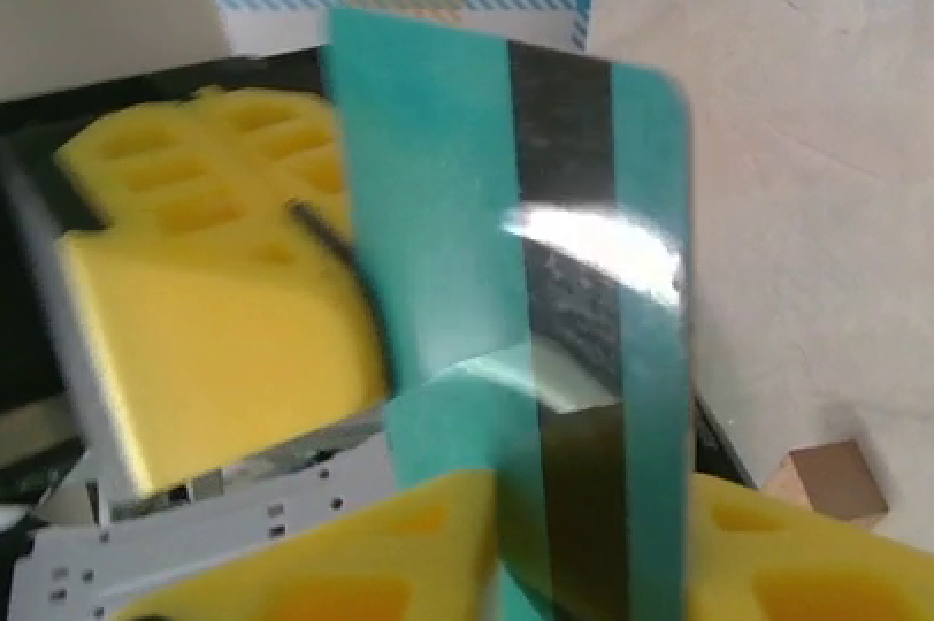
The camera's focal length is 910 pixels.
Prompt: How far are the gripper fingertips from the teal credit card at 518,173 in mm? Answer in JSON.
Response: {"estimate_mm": 42}

